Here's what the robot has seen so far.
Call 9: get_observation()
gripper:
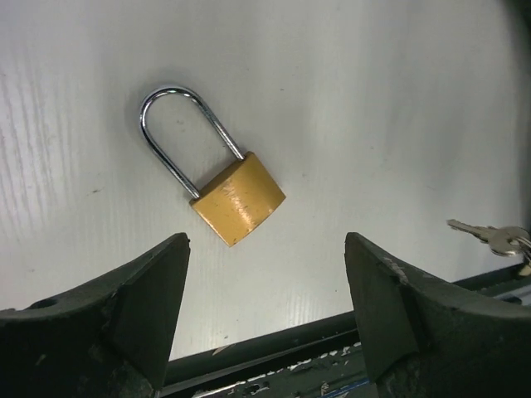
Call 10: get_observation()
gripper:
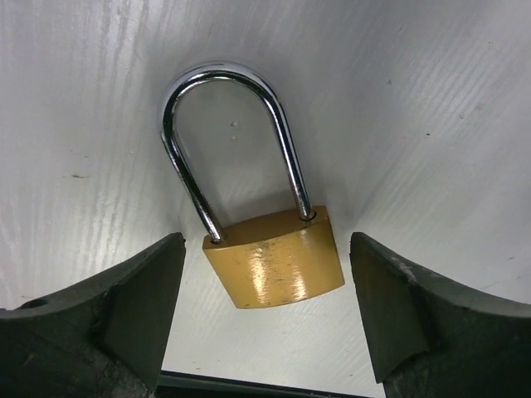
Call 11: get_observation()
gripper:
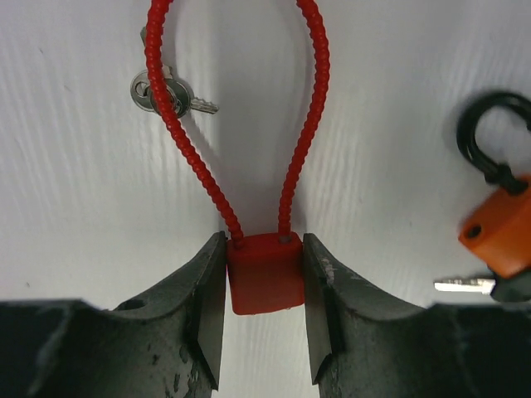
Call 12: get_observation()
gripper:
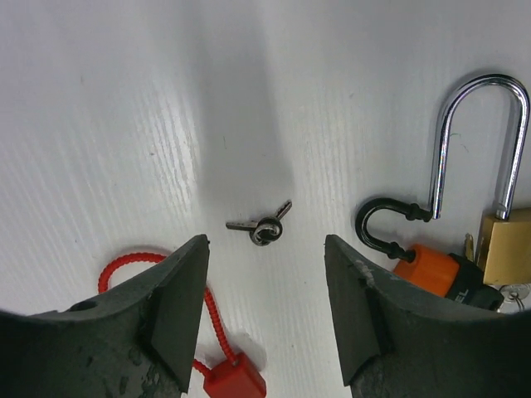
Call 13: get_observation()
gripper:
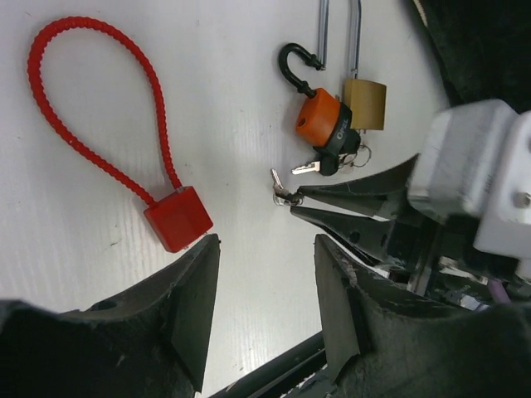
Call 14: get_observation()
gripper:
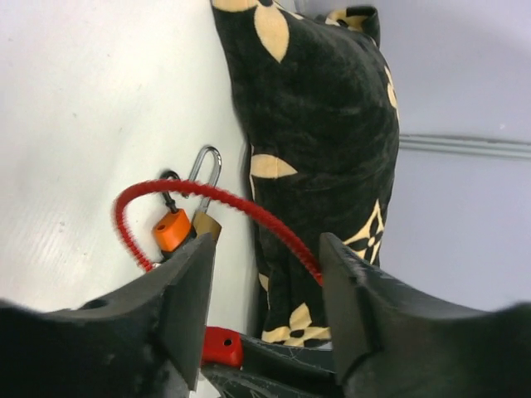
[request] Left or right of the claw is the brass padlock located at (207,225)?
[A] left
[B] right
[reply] [A] left
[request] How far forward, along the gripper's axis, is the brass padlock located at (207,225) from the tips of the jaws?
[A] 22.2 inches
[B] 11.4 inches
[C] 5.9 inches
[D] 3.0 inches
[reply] [C] 5.9 inches
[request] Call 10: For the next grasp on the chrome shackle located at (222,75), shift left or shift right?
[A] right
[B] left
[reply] [B] left
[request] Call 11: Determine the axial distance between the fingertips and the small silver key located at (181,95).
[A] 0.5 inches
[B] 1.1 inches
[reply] [B] 1.1 inches
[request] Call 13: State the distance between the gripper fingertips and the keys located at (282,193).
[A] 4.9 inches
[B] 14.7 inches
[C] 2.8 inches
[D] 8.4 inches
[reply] [A] 4.9 inches
